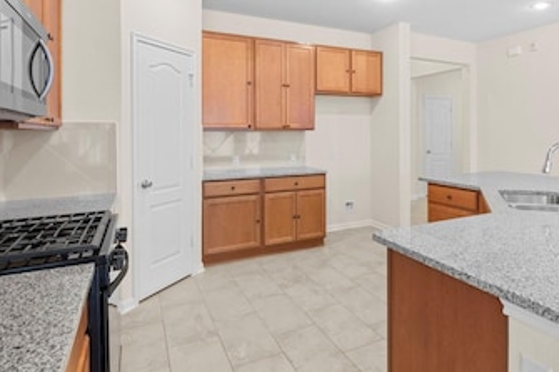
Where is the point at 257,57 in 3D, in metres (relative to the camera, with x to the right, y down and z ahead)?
(-0.18, -1.39, 3.96)

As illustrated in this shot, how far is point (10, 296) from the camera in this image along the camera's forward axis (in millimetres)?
1174

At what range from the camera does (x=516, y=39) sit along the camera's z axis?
163 inches

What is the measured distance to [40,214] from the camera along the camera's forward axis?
7.37 ft

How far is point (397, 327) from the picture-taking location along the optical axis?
1.40m

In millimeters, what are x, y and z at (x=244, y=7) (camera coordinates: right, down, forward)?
(-319, -1904, 3905)

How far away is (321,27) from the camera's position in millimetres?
4440

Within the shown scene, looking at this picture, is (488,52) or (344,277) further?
(488,52)

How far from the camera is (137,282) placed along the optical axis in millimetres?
3130

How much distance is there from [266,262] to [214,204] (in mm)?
764

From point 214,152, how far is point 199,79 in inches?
37.7

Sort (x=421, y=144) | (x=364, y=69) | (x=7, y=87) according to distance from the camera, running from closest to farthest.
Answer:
(x=7, y=87) → (x=364, y=69) → (x=421, y=144)

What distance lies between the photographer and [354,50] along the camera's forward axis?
435 cm

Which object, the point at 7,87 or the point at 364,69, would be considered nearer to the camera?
the point at 7,87

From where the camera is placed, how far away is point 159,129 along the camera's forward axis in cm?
321

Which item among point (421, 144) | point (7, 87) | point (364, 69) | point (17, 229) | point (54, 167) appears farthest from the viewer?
point (421, 144)

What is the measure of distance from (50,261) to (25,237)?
0.34 meters

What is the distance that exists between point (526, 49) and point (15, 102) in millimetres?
4966

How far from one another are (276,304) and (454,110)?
17.3ft

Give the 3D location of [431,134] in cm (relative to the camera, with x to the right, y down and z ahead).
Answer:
(297, -101, 664)

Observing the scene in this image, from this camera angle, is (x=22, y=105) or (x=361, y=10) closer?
(x=22, y=105)

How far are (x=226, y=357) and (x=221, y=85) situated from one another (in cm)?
252

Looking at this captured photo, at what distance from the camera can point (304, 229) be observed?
13.5ft
